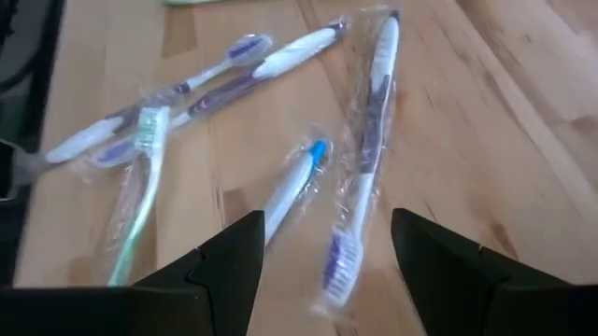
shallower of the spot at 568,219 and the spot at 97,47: spot at 568,219
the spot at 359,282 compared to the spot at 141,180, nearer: spot at 359,282
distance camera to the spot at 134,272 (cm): 16.6
